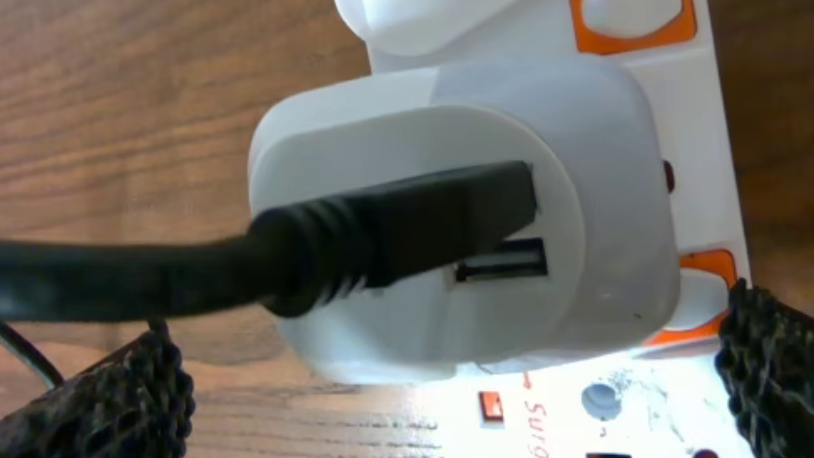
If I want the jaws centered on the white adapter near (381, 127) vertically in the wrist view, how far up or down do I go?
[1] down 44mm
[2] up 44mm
2

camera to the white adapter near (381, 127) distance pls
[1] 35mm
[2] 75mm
2

